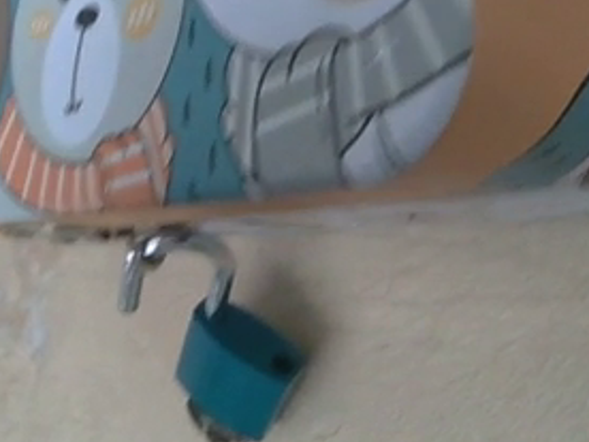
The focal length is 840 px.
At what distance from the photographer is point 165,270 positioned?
21.8cm

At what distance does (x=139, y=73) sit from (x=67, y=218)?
28 millimetres

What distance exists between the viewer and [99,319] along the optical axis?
23.6 cm

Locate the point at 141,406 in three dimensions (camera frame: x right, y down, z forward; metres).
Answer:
(-0.039, 0.047, 0.222)

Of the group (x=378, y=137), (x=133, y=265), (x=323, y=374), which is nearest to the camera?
(x=378, y=137)

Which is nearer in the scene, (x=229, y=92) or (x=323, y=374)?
(x=229, y=92)

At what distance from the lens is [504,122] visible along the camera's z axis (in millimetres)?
88

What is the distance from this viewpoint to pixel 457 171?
88mm

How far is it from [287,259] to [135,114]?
86 mm

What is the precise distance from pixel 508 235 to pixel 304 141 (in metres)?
0.075

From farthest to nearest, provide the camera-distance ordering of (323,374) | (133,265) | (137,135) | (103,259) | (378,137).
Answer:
(103,259) → (323,374) → (133,265) → (137,135) → (378,137)

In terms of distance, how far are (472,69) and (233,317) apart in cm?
10.7

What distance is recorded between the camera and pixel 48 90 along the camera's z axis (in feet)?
0.408

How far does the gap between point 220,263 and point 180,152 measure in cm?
7.1

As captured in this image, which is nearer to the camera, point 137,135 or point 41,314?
point 137,135

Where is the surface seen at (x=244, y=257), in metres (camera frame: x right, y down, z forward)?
(-0.012, 0.008, 0.199)

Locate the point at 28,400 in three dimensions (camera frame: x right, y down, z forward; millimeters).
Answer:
(-80, 53, 259)

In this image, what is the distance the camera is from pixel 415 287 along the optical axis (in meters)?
0.166

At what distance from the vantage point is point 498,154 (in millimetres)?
92

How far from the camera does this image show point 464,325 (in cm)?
15.9

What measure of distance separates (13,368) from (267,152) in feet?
0.654

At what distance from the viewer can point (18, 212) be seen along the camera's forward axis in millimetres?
128

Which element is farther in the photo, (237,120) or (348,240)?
(348,240)
